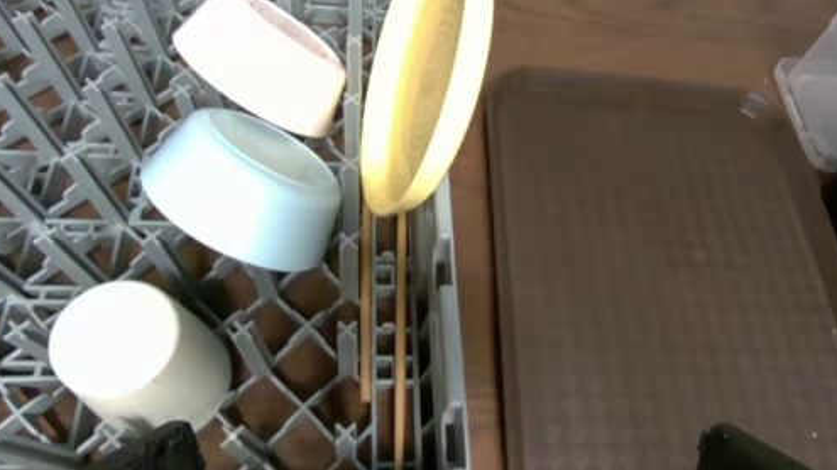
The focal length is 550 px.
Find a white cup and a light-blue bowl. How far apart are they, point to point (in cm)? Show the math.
White cup: at (136, 357), depth ≈ 25.6 cm
Light-blue bowl: at (246, 188), depth ≈ 29.1 cm
Gap across the image ≈ 9.3 cm
Depth gap = 29.1 - 25.6 = 3.5 cm
Distance = √(gap across the image² + depth gap²) = √(9.3² + 3.5²) = 9.9 cm
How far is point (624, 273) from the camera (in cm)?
43.3
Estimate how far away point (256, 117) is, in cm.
36.8
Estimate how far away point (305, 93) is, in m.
0.364
